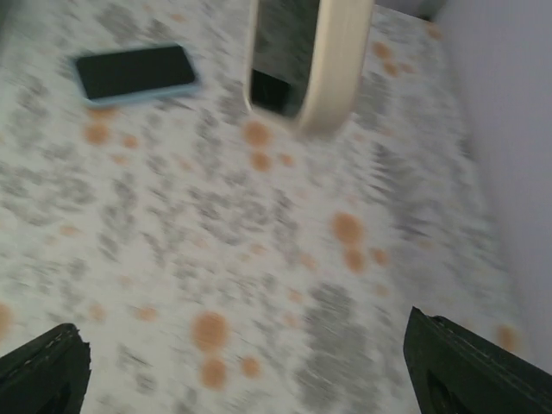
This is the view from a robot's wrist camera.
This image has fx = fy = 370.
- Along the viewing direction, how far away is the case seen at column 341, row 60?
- 82 millimetres or so.
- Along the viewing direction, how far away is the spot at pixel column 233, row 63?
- 532 millimetres or so.
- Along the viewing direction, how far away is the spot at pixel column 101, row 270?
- 360 millimetres or so.
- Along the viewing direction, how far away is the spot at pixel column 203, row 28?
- 537 millimetres or so.
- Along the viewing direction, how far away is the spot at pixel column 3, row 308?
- 316 millimetres or so.
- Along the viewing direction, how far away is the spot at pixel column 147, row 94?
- 447 millimetres or so.
